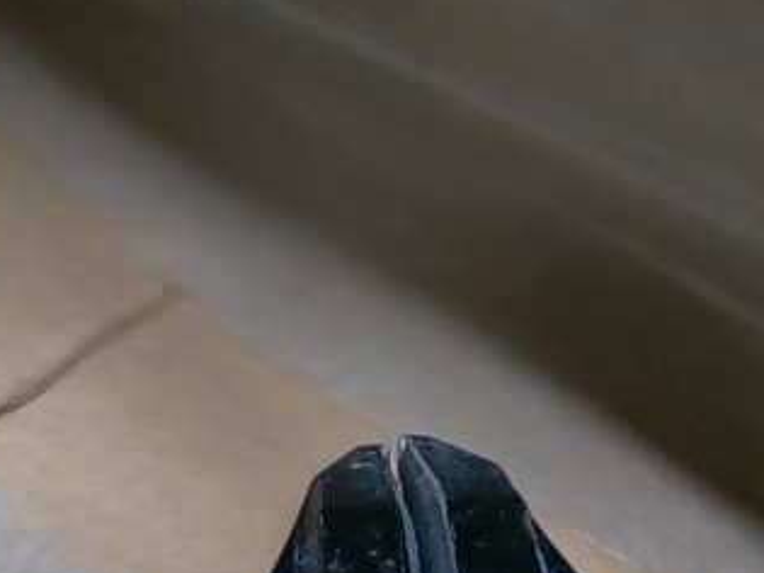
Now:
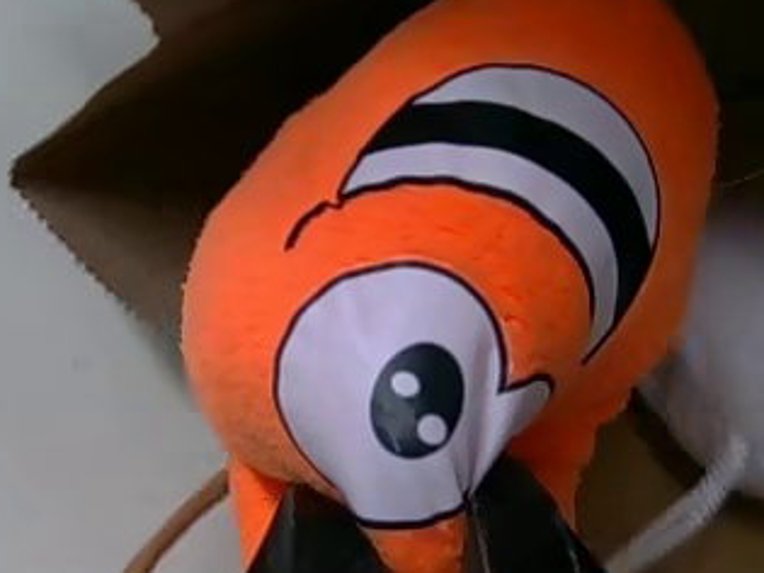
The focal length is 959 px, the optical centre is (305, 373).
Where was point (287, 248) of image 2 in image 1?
moved
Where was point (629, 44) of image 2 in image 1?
moved
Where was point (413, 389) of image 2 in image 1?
moved
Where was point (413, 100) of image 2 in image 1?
moved
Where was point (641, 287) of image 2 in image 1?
on the gripper
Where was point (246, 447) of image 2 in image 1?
moved
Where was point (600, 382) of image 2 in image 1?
on the gripper
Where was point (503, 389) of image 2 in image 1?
moved
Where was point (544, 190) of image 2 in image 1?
moved
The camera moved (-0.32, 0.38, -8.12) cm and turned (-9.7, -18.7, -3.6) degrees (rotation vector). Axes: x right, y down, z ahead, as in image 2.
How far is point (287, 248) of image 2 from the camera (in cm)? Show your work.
Match in image 1: it moved, so can't triangulate
Estimated depth ≈ 8.2 cm
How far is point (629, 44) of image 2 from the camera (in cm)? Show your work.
Match in image 1: it moved, so can't triangulate
Estimated depth ≈ 8.9 cm
